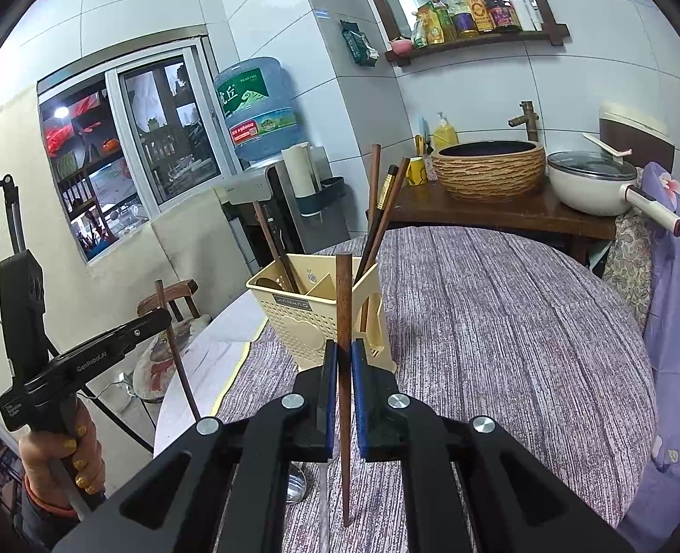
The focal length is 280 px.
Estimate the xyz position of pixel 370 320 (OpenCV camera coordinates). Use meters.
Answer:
(0.030, 0.044, 0.269)

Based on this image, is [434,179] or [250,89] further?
[434,179]

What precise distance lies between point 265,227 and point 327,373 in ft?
0.88

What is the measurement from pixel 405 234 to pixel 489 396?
0.47 meters

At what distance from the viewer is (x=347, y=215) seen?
1.08 meters

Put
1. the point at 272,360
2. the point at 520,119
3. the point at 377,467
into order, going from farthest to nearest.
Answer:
1. the point at 520,119
2. the point at 272,360
3. the point at 377,467

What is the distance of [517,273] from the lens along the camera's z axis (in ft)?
1.32

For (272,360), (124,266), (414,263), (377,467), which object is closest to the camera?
(377,467)

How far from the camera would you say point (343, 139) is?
2.896 feet

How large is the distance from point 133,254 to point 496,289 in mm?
1086

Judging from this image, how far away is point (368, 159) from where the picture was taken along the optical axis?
91.2cm

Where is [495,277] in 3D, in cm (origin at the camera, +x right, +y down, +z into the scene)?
(26.4, 0.1, 41.8)

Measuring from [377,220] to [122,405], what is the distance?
1.12 m

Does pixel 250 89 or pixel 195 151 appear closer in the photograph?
pixel 250 89

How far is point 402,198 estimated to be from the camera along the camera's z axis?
0.93 metres

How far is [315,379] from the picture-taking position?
9.1cm

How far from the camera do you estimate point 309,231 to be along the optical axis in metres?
0.96

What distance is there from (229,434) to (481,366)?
30.7 centimetres

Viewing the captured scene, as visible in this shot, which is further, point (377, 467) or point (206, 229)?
point (206, 229)

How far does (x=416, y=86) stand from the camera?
936mm

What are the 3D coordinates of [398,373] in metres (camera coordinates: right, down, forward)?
(0.073, 0.122, 0.325)

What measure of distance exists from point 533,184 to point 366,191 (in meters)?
0.57

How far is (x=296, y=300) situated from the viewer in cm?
25.7
